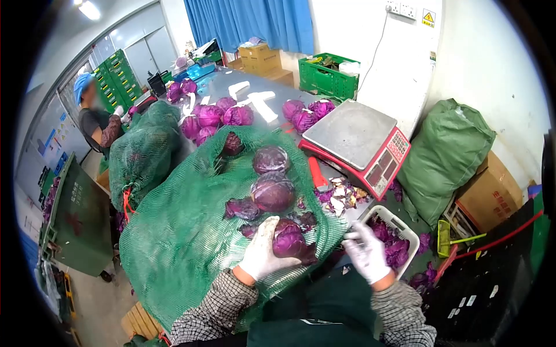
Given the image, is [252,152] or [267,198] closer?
[267,198]

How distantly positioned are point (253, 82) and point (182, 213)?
102.2 cm

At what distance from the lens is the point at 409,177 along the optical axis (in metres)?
1.113

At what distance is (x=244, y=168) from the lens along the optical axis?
0.618 meters

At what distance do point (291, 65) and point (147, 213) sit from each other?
88.19 inches

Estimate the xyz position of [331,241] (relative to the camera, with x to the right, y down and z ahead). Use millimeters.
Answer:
(124, 177, 439)

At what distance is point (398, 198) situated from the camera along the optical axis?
129.9cm

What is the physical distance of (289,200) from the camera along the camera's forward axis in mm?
471

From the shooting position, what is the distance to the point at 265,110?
32.44 inches

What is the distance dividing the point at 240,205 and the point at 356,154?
378 mm

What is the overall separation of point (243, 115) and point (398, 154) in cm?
60.2

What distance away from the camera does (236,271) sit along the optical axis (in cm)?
31.7

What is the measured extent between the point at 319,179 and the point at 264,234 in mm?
263

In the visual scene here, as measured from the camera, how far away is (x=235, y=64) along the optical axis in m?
2.293

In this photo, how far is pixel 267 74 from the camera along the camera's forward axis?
1992mm

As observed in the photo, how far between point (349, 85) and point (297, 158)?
974 mm

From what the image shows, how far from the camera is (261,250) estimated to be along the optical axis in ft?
1.102

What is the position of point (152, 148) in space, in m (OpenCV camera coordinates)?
(-0.479, -0.095, 0.509)

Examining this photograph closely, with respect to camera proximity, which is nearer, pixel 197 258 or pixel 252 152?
pixel 197 258

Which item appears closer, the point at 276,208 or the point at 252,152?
the point at 276,208

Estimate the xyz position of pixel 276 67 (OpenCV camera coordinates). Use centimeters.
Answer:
(-10.6, -140.0, 200.7)

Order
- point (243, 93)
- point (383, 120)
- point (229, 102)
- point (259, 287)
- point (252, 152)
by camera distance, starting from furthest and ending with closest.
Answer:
1. point (243, 93)
2. point (229, 102)
3. point (252, 152)
4. point (383, 120)
5. point (259, 287)

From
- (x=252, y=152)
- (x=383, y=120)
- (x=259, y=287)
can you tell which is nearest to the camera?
(x=259, y=287)
